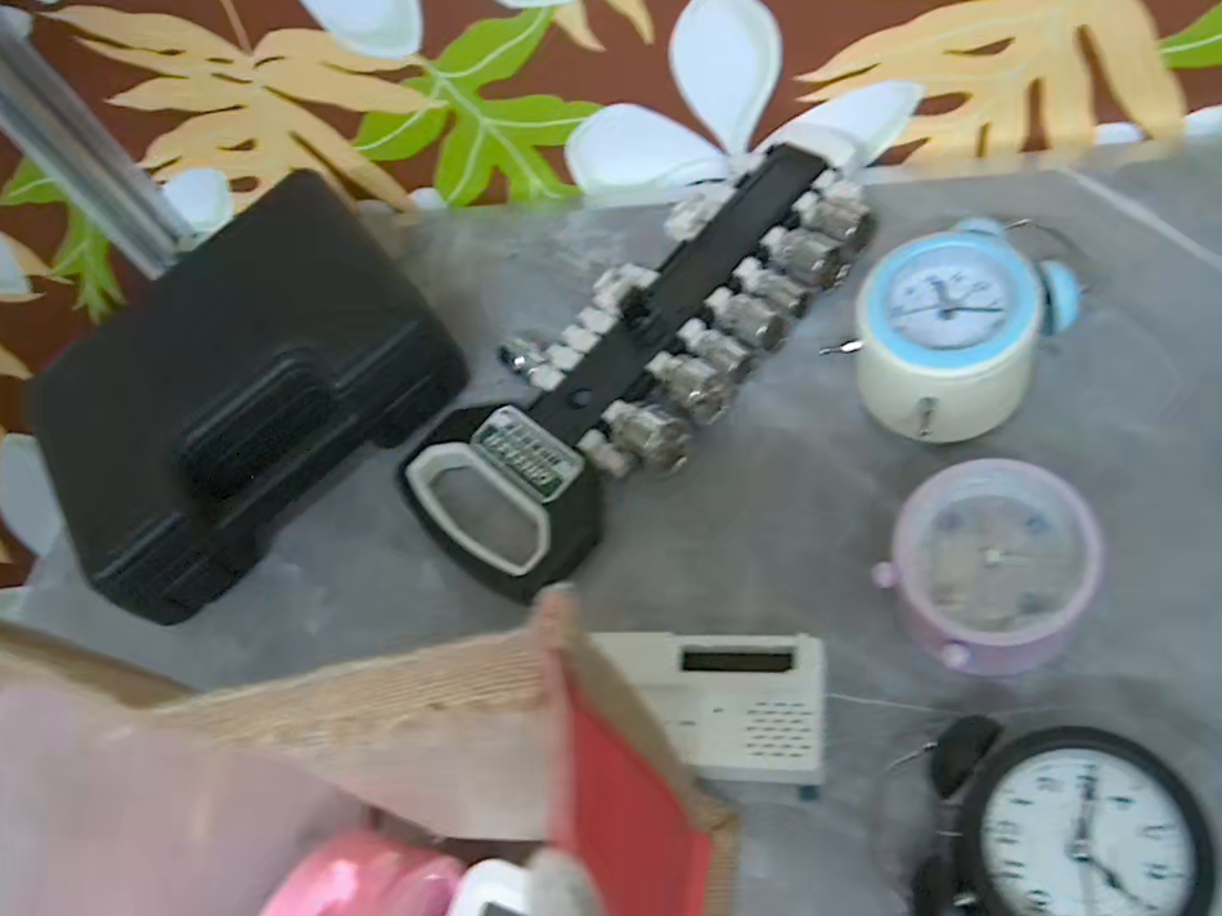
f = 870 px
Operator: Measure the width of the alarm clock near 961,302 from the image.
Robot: 8.8 centimeters
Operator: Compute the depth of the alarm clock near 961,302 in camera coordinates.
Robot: 40.7 centimeters
